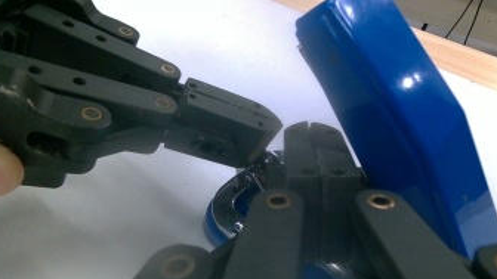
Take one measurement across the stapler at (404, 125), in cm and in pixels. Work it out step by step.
Physical size ≈ 2.6 cm
Opposite edges: (355, 151), (455, 99)
Size in pixels = √((455 - 355)² + (151 - 99)²) = 113 px
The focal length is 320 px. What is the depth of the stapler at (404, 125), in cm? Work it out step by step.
Depth = focal length · physical size / size in pixels = 320 · 2.6 / 113 = 7.4 cm
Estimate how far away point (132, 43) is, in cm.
12.1
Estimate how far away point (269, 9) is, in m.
0.312
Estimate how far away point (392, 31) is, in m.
0.072
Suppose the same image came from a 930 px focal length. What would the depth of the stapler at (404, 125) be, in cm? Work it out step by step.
Depth = focal length · physical size / size in pixels = 930 · 2.6 / 113 = 21.4 cm
